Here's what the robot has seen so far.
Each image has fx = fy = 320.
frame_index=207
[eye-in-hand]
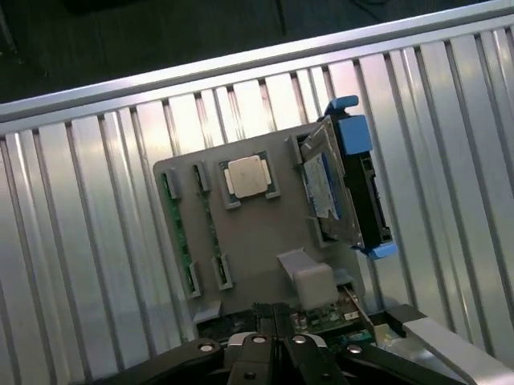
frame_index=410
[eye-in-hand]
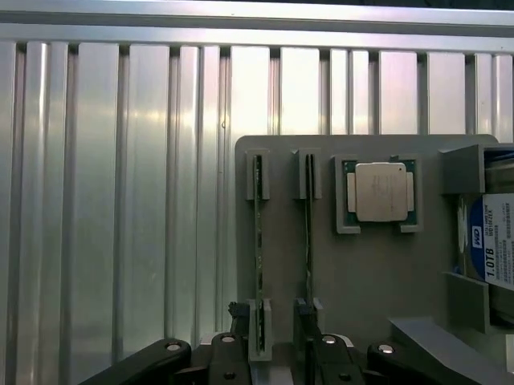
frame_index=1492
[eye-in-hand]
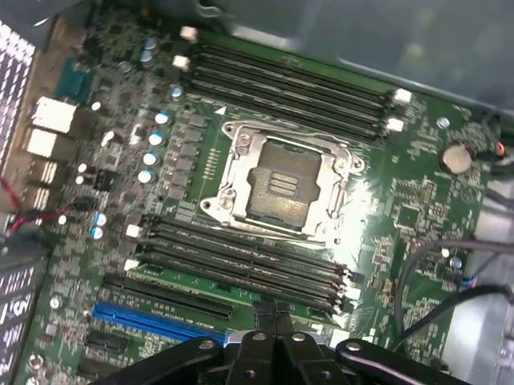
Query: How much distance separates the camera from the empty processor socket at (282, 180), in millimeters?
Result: About 219 mm
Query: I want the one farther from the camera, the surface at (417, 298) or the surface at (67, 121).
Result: The surface at (417, 298)
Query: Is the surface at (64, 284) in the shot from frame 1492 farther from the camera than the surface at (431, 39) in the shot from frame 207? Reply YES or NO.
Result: NO
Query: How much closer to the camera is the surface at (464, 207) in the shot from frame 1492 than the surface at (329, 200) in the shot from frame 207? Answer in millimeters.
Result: 55 mm
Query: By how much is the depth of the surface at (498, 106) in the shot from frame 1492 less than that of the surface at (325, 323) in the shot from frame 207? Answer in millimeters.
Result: 90 mm
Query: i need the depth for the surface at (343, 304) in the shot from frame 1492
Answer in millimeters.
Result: About 208 mm
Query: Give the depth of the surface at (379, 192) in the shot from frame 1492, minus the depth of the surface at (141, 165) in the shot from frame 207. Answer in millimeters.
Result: -155 mm
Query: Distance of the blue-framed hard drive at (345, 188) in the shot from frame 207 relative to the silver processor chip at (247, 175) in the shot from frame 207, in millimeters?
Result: About 149 mm
